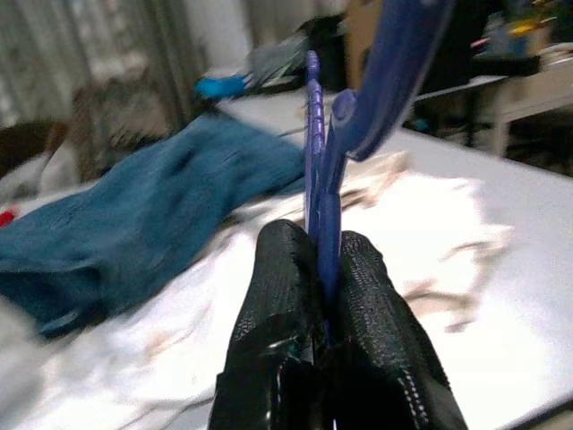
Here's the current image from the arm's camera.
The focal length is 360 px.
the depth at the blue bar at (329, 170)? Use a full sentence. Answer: From where the picture was taken, the blue bar at (329, 170) is about 6.8 cm away.
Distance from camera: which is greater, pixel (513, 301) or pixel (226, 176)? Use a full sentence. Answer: Of pixel (513, 301) and pixel (226, 176), the one sitting further away is pixel (226, 176).
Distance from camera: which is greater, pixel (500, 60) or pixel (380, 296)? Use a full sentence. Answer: For pixel (500, 60) versus pixel (380, 296), the deeper object is pixel (500, 60).
